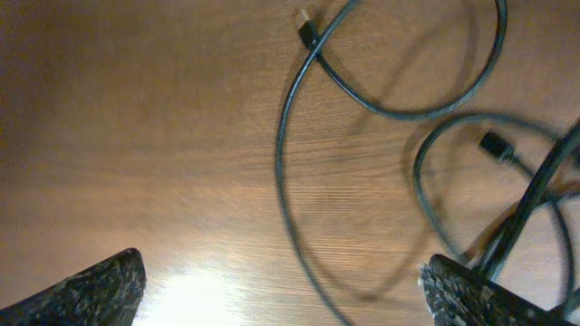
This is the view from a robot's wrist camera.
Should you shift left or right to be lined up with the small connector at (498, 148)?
Right
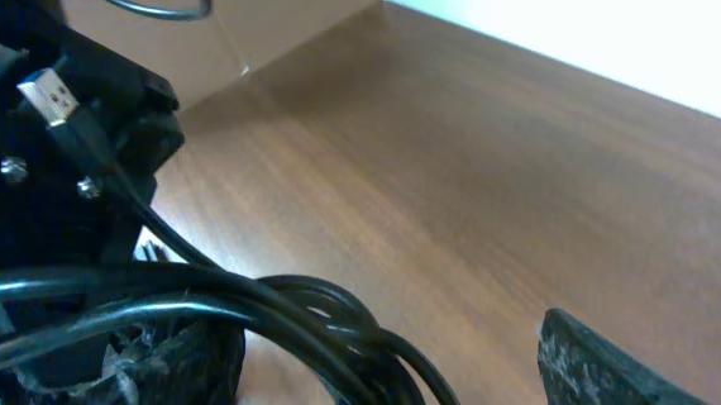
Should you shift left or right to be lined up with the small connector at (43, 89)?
Left
